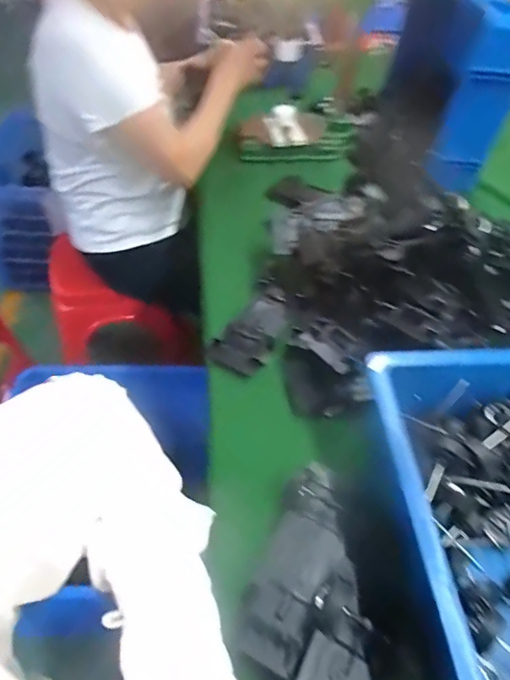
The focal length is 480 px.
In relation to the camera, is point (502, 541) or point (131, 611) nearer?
point (131, 611)

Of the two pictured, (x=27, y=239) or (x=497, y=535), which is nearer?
(x=497, y=535)

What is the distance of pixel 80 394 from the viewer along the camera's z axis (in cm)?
37.0

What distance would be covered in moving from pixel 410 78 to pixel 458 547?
0.93m

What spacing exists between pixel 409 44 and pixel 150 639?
44.08 inches

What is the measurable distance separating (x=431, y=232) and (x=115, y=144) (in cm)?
58.9

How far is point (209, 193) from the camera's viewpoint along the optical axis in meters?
1.05

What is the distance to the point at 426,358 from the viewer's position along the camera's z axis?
0.50 meters

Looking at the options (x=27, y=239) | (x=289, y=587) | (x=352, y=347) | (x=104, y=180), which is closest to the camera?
(x=289, y=587)

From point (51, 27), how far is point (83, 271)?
0.52 meters

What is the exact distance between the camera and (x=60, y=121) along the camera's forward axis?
91.5 cm

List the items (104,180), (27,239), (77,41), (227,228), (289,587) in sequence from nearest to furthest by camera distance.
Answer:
(289,587)
(77,41)
(104,180)
(227,228)
(27,239)

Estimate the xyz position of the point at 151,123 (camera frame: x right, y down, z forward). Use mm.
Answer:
(-185, -388, 848)

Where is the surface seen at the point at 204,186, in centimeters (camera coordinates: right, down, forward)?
(-10.9, -33.5, 103.2)

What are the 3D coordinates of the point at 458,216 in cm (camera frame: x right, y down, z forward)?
(26.2, -15.9, 61.3)

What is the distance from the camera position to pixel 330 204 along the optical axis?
2.521ft

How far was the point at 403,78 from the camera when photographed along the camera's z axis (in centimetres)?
100.9

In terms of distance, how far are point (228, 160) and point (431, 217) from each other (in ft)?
1.77

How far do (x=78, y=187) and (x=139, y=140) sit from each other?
18.4cm

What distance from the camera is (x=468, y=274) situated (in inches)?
25.39

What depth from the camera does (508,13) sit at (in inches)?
30.03

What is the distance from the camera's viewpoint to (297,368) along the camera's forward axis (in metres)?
0.60

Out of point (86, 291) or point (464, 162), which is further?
point (86, 291)
